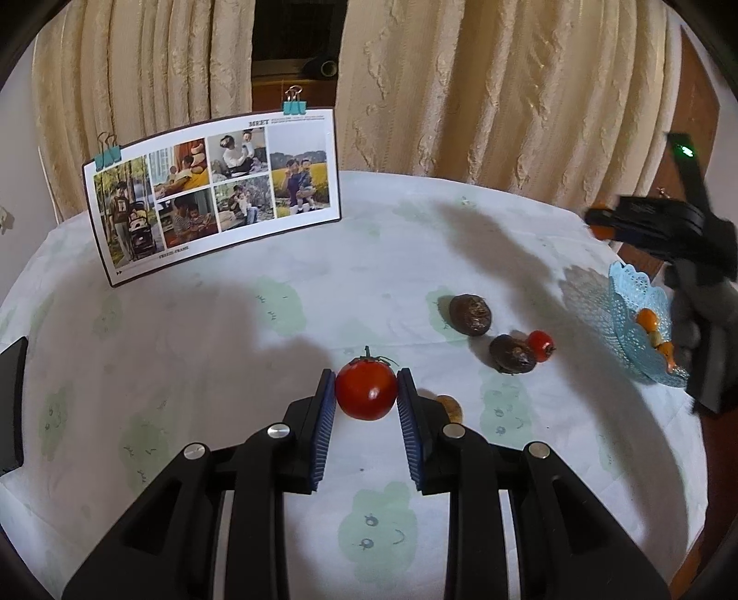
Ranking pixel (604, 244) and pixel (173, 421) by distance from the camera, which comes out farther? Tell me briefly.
Of the two, pixel (604, 244) and pixel (173, 421), the farther is pixel (604, 244).
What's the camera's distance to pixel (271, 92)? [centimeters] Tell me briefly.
From the viewpoint of this photo, pixel (271, 92) is 48.3cm away.
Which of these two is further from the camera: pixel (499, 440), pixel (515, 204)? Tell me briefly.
Between pixel (499, 440) and pixel (515, 204), the more distant from the lens is pixel (515, 204).
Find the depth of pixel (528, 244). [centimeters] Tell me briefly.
Seen from the camera, pixel (528, 244) lies at a depth of 37.0cm.
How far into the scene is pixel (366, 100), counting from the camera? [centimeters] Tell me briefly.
The range from the camera to pixel (366, 100) is 50.6cm.
